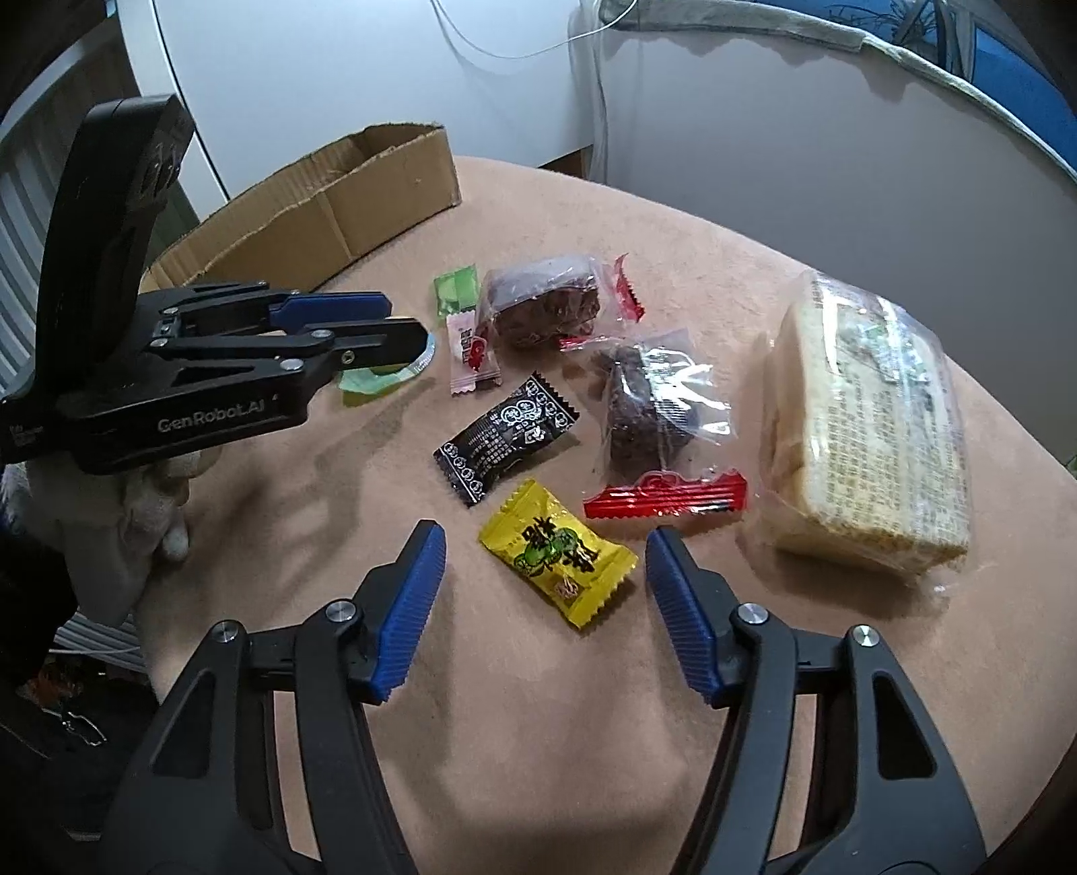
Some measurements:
Dragging the box at x=368, y=186 to the right in the image: toward the centre or away from the centre?
[a] away from the centre [b] toward the centre
[b]

Suppose you trimmed away the left half of the picture. Would most of the box at x=368, y=186 remain?
[a] yes [b] no
[b]

